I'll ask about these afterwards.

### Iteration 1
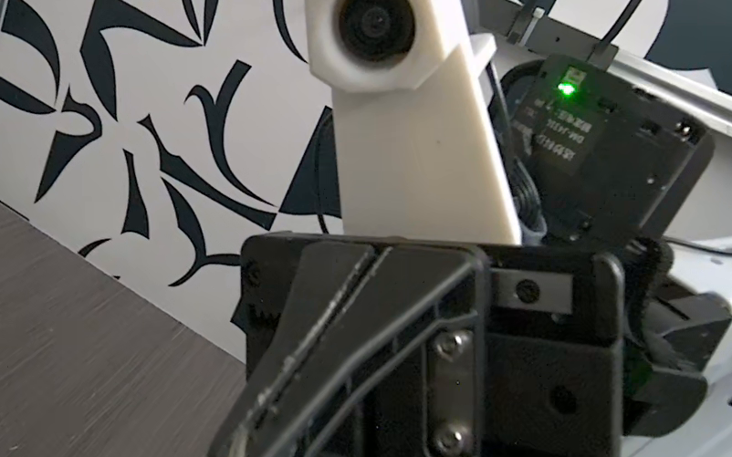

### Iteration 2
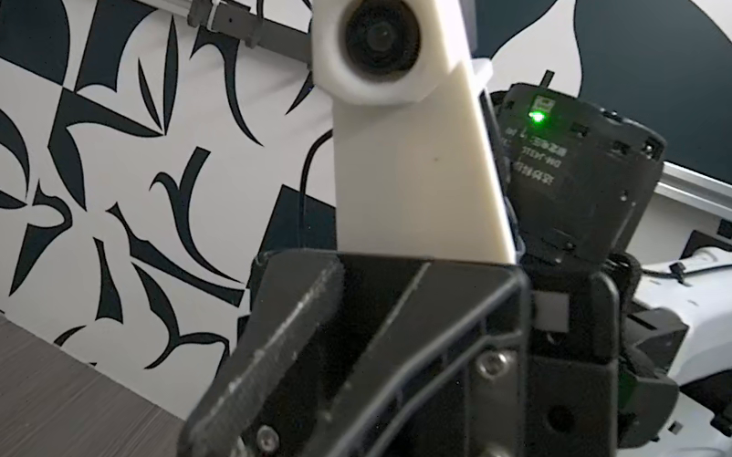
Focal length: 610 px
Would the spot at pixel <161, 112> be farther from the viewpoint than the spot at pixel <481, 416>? yep
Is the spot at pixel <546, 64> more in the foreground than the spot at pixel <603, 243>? nope
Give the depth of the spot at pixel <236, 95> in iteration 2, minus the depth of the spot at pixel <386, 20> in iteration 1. 572 mm
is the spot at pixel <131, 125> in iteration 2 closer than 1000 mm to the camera yep
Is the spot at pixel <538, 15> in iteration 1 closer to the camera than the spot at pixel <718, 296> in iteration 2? nope
